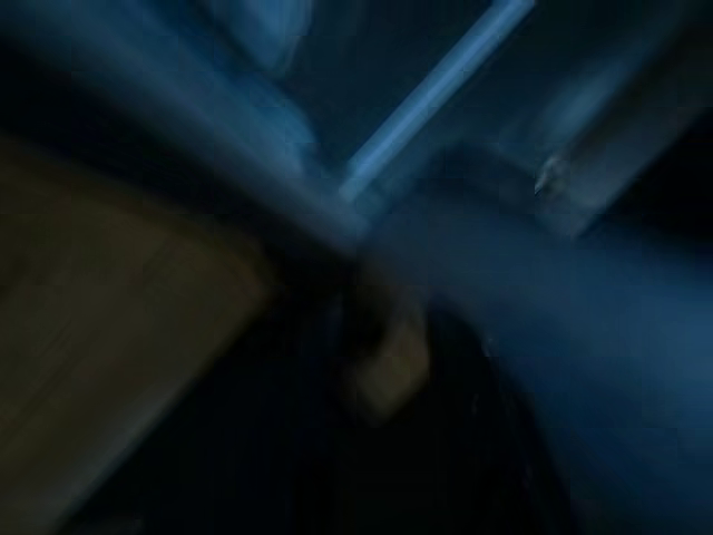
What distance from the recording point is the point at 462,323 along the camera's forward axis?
9.1cm

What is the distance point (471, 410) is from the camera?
75 mm
